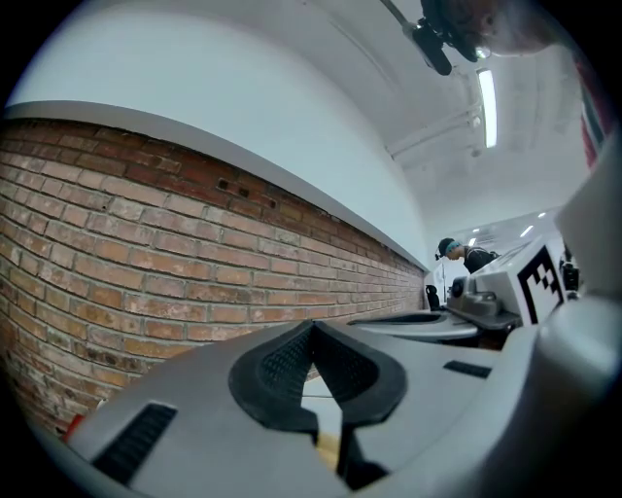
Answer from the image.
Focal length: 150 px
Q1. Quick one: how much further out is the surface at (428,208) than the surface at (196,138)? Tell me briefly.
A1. Looks like 2269 mm.

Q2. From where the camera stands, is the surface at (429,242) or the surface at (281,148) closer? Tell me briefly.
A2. Should be the surface at (281,148).

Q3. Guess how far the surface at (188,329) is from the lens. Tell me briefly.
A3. It's about 303 mm away.

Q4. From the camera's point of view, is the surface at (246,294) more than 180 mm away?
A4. Yep

